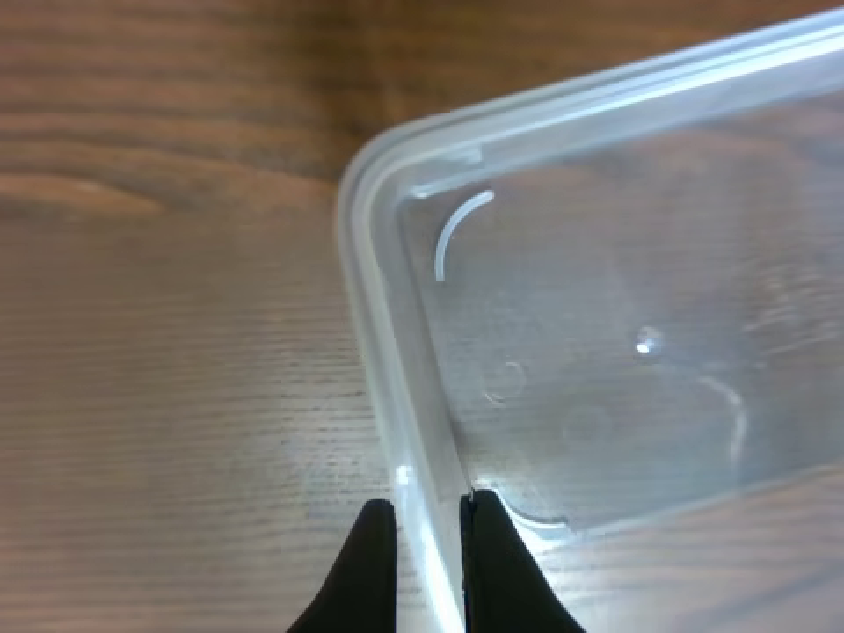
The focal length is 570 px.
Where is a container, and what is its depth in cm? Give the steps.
Location: (679, 254)
Edges: (653, 60), (766, 487)
Size in the image = sqrt((766 - 653)^2 + (487 - 60)^2) = 442 px
Real size ≈ 18.6 cm
Depth = focal length * real size / size in the image = 570 * 18.6 / 442 = 24.0 cm
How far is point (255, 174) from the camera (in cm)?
20.5
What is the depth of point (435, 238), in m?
0.216
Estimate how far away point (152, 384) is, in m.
0.216
